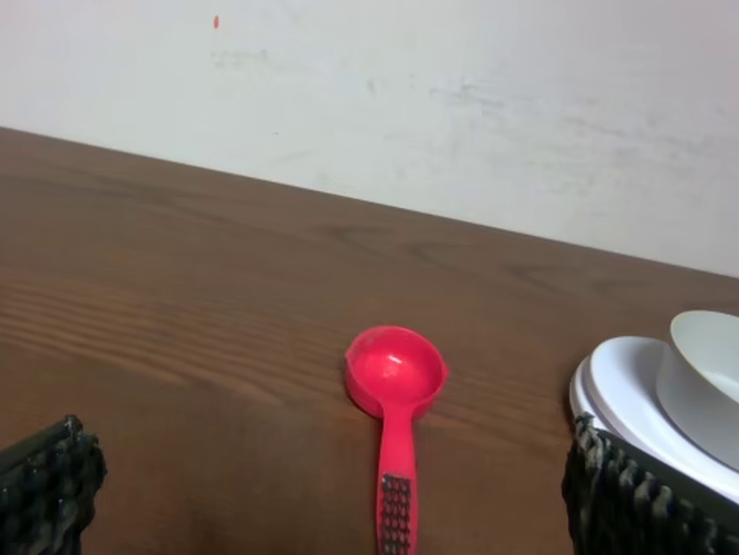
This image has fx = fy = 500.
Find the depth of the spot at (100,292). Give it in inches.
14.2 inches
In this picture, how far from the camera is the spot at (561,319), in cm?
46.7 centimetres
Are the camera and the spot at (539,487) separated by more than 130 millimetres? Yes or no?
yes
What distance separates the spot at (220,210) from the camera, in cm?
51.0 centimetres
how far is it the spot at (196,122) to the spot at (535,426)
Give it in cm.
48.0 centimetres
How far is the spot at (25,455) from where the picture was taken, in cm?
7.5 centimetres
